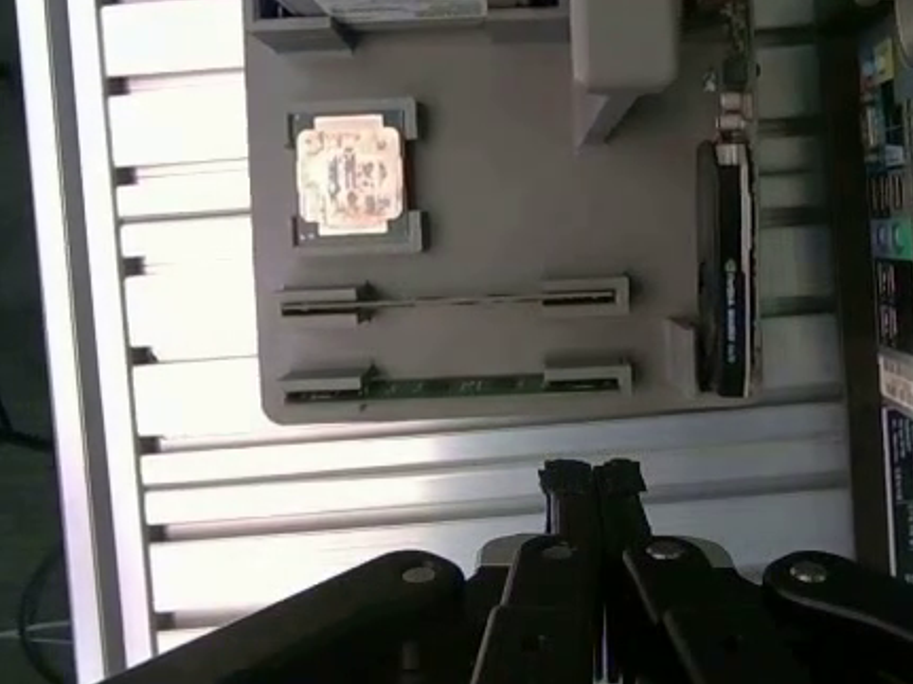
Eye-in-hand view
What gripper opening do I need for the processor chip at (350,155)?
The processor chip at (350,155): about 44 millimeters.
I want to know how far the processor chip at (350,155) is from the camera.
About 346 millimeters from the camera.
